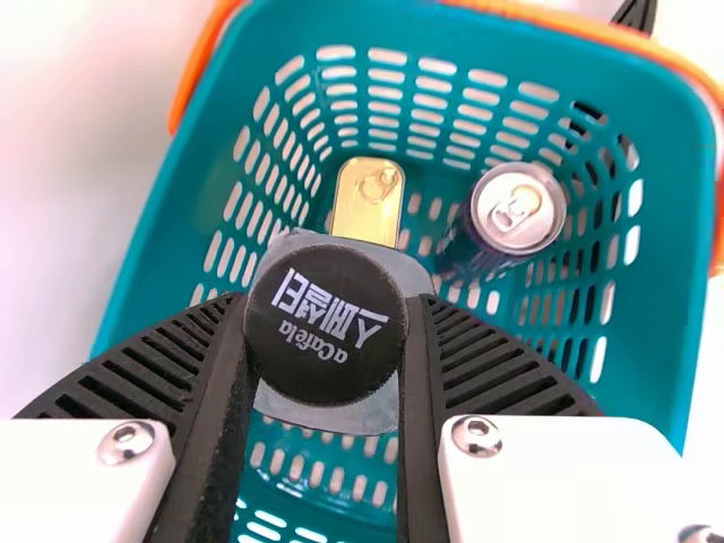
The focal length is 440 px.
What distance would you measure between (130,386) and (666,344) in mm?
214

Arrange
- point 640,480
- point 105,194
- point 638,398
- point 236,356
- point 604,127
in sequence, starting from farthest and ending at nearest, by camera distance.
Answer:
point 105,194 > point 604,127 > point 638,398 > point 236,356 > point 640,480

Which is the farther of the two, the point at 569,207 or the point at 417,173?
the point at 417,173

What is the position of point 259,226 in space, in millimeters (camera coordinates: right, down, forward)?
(-74, -27, 317)

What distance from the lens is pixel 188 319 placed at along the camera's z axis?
4.28 inches

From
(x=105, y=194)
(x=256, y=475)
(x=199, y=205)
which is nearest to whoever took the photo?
(x=199, y=205)

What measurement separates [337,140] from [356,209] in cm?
6.8

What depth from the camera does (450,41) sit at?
10.54 inches

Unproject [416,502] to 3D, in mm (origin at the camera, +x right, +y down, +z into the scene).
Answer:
(8, 34, 63)

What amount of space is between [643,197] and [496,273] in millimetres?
101

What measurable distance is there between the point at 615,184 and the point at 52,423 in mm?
300

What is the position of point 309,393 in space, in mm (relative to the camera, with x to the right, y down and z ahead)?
(-13, 31, 105)

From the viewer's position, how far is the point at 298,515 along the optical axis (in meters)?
0.354

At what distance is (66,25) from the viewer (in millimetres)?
329

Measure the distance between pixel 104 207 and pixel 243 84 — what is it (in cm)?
14.4

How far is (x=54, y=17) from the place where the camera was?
329 millimetres

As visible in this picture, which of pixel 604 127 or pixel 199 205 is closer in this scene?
pixel 199 205

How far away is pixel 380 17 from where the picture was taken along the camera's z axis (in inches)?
10.35

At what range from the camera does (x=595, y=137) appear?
0.287 m

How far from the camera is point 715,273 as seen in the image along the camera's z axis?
0.639ft

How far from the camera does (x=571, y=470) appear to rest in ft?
0.199

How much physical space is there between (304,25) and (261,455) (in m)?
0.337

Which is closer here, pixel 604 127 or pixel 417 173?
pixel 604 127
